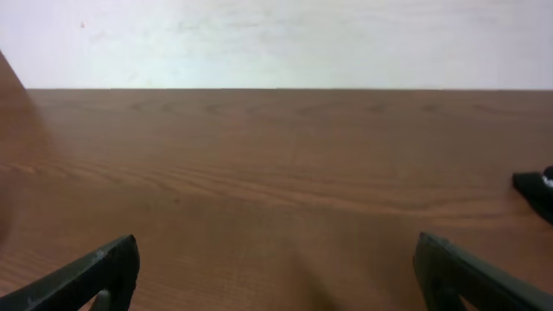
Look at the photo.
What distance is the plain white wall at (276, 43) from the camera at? Approx. 58.4 centimeters
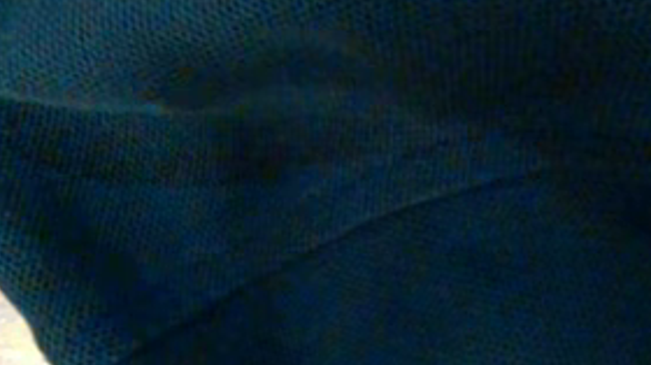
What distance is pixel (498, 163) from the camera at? Approx. 9.3 centimeters
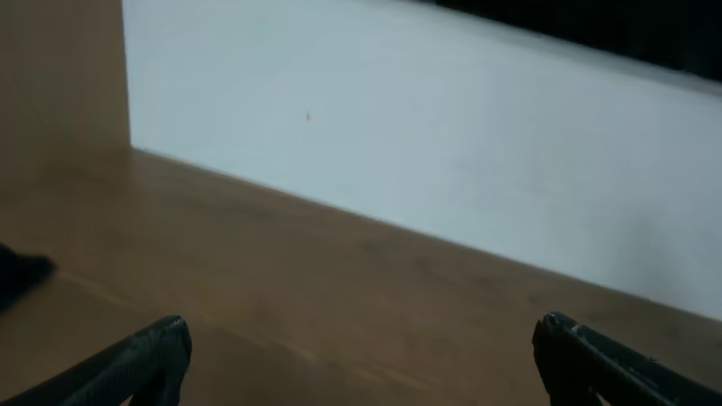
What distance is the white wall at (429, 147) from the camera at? Approx. 64.5 centimeters
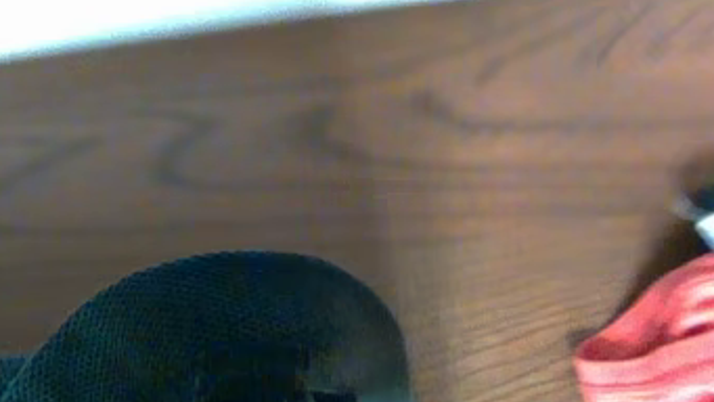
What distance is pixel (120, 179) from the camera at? Approx. 41.2 centimeters
